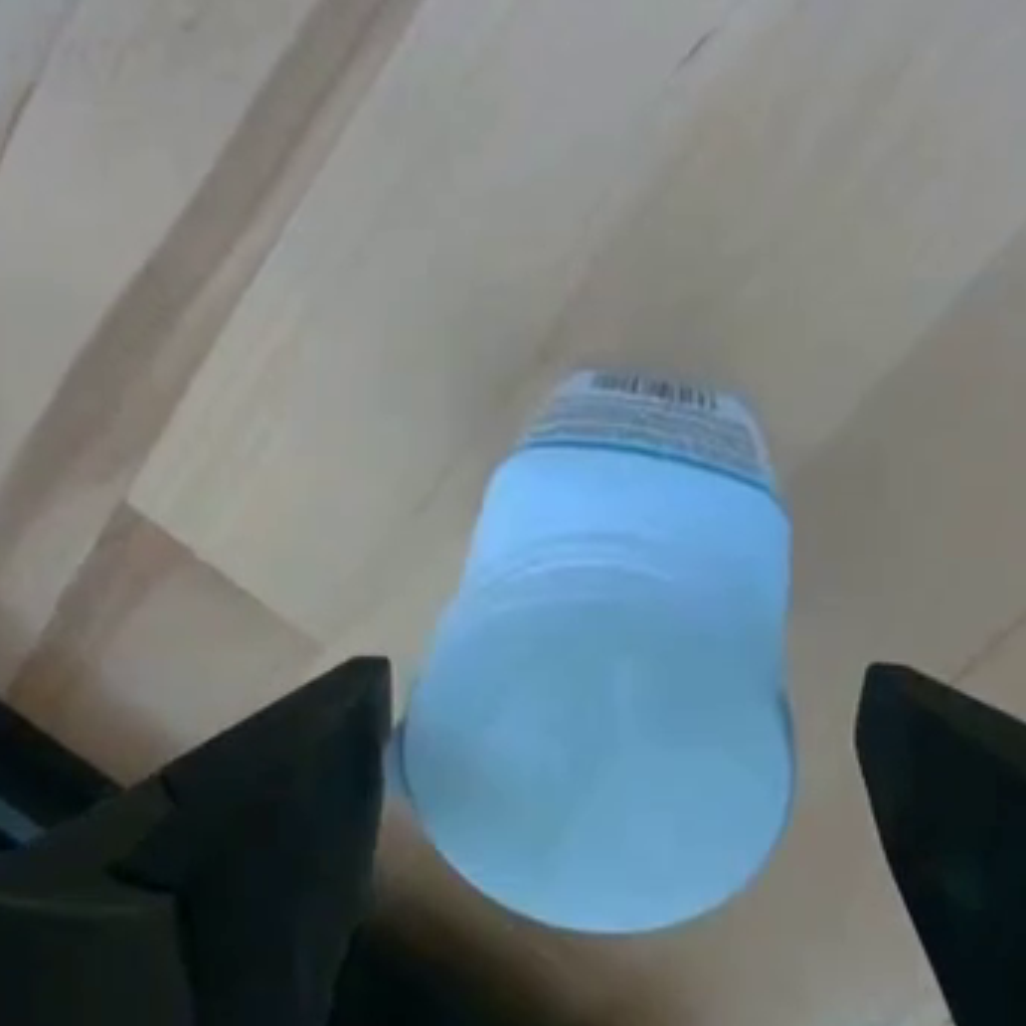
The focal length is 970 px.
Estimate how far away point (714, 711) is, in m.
0.09
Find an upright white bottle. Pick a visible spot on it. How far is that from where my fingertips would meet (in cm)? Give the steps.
Where the fingertips would meet: pixel (628, 706), depth ≈ 11.0 cm
Upright white bottle: pixel (603, 684), depth ≈ 9.1 cm
Forward = object depth - fingertip depth = 9.1 - 11.0 = -1.9 cm
Right of the fingertips ≈ -0.4 cm
Down from the fingertips ≈ -0.5 cm
Total distance = √(forward² + right² + down²) = √((-1.9)² + (-0.4)² + (-0.5)²) = 2.0 cm
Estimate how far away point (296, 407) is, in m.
0.18
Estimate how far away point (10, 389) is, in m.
0.18
